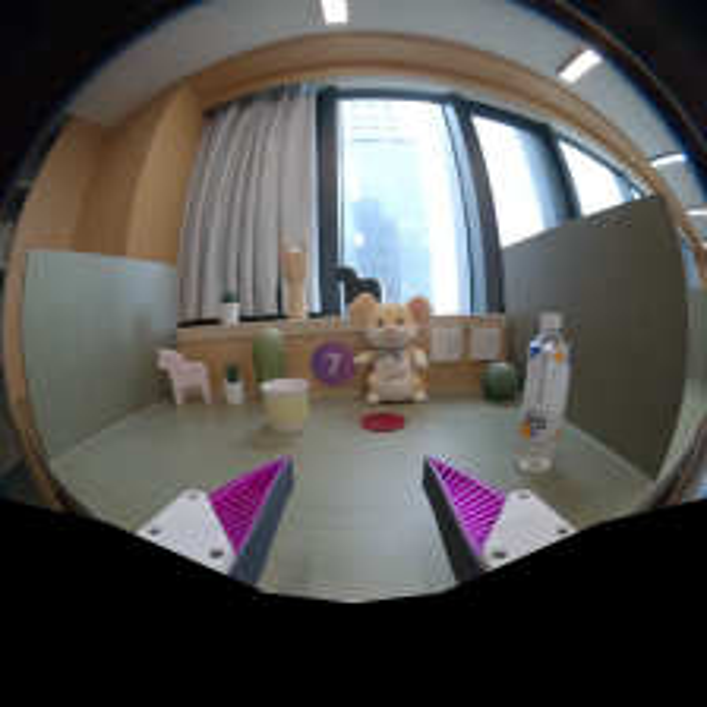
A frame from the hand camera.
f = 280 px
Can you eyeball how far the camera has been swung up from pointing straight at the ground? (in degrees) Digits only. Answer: 81
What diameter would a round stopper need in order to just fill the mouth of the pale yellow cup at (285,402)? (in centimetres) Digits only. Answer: 8.7
